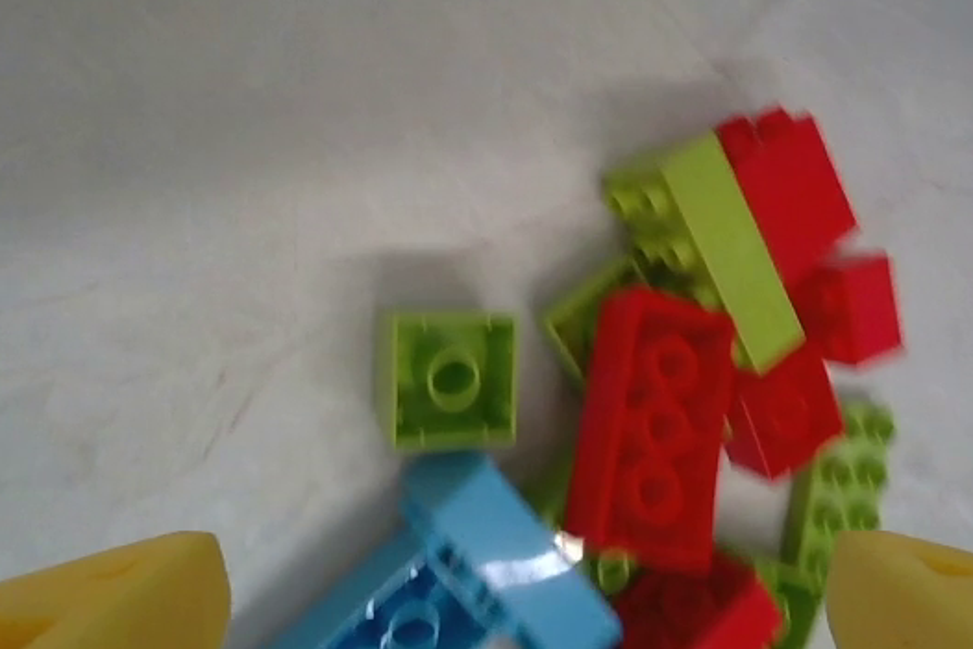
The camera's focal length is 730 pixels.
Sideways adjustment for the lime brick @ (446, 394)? Left by 1.8cm.
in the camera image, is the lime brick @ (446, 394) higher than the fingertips Yes.
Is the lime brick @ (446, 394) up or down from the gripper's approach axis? Down.
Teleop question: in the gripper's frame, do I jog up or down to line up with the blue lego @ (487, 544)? Down.
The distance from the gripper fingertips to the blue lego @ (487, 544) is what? 8.3cm.
